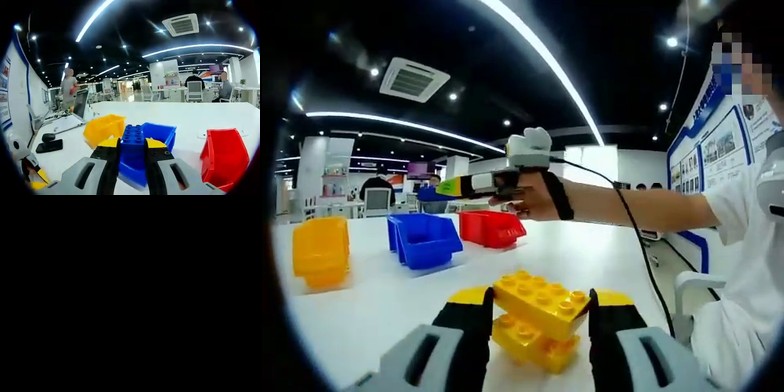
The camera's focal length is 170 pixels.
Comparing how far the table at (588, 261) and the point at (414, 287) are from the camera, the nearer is the point at (414, 287).
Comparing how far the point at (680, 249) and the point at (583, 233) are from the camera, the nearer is the point at (583, 233).
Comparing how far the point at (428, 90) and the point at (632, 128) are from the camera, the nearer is the point at (428, 90).
